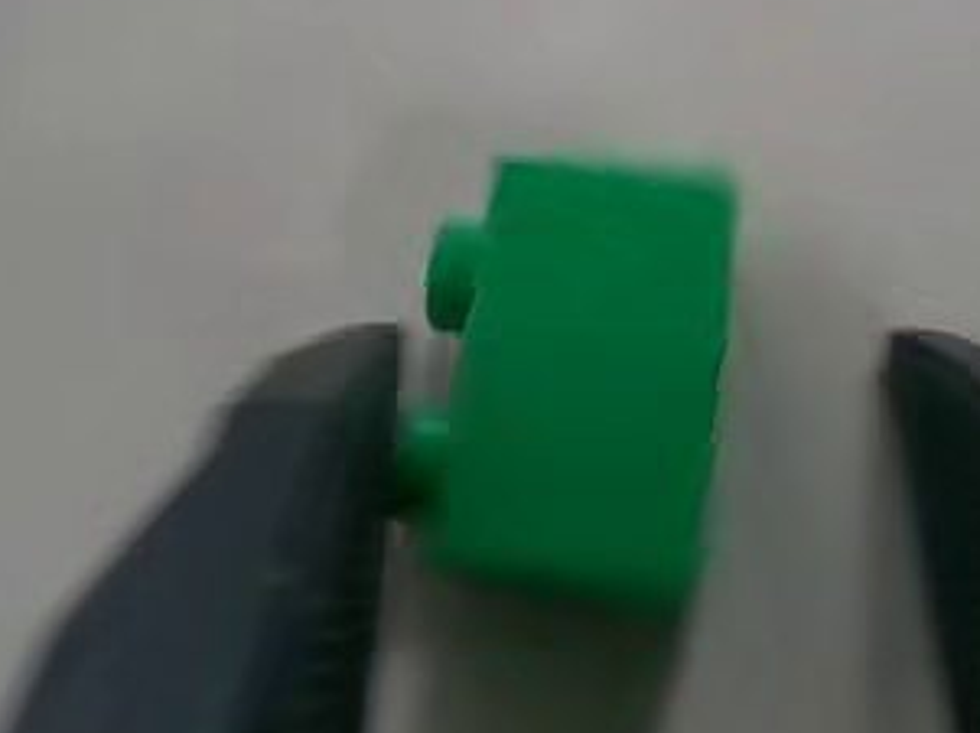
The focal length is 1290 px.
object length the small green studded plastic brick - 1.3 in
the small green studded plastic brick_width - 0.8 in
